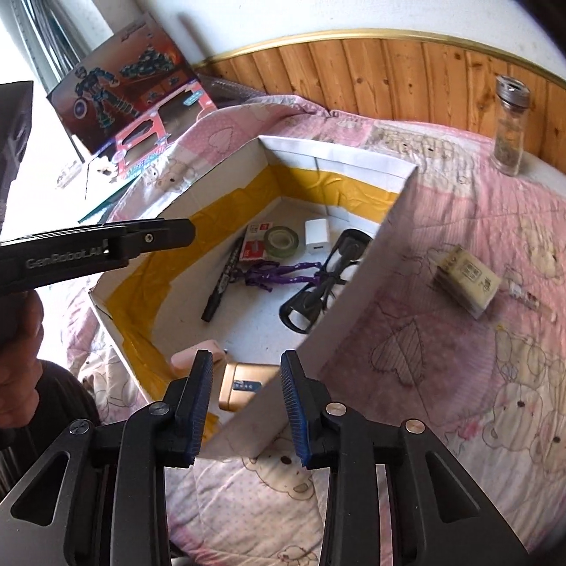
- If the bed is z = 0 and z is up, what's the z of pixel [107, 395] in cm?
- 2.0 cm
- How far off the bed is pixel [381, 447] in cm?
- 17.8 cm
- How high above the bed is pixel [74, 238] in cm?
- 22.9 cm
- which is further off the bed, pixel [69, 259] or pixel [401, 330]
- Pixel [69, 259]
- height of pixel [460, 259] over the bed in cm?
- 2.5 cm
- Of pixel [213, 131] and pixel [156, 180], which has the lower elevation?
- Pixel [156, 180]
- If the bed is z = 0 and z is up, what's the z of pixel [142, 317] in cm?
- 3.1 cm
